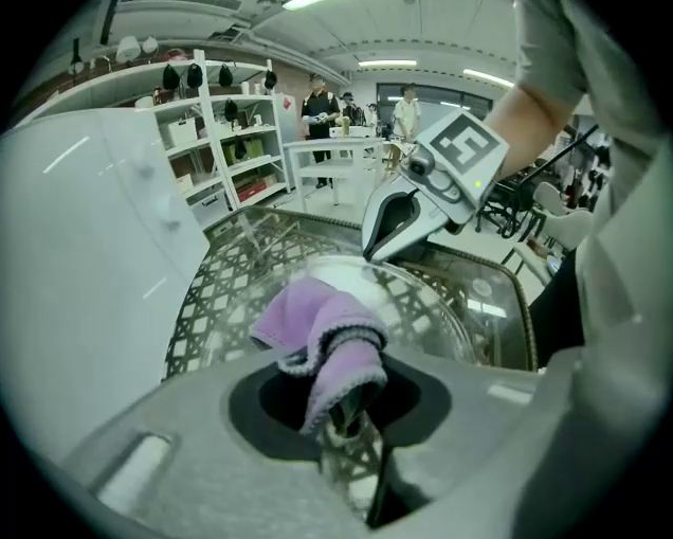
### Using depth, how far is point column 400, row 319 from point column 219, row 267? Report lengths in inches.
11.6 inches.

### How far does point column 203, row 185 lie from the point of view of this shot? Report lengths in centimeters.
118.9 centimeters.

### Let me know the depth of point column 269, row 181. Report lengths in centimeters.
209.2 centimeters.

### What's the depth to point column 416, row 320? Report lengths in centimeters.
16.5 centimeters.

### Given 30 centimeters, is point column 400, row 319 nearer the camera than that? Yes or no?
Yes.

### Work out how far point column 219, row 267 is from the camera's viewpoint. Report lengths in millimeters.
247 millimeters.

